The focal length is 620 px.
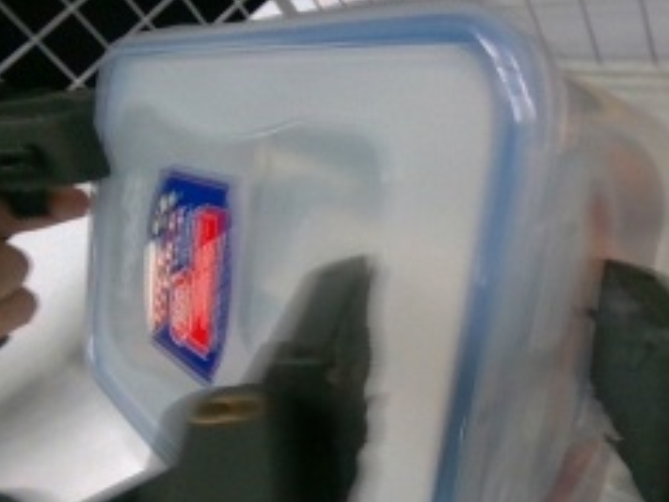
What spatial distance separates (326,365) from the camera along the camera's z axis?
0.231 ft

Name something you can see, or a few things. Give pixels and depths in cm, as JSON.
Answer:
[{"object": "container", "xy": [320, 142], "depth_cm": 11.9}]

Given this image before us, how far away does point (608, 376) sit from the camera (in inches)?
3.45

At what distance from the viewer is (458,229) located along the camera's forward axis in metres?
0.083

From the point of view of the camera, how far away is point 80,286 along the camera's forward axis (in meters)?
0.432

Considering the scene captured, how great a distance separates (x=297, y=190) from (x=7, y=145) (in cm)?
14.4

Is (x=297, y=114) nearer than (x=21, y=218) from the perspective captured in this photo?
Yes

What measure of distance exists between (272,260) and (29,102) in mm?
163

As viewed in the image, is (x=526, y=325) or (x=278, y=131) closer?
(x=526, y=325)

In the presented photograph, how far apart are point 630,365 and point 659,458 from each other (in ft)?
0.045

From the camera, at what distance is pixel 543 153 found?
0.250 feet

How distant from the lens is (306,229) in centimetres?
12.5

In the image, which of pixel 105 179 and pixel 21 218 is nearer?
pixel 105 179

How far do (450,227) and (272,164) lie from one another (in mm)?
66

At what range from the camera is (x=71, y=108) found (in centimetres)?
23.9

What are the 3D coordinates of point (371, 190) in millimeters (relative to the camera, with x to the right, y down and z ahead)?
(6, -10, 100)

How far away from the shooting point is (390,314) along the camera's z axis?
93 mm

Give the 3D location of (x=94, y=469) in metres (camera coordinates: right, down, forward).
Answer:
(-0.107, 0.100, 0.291)
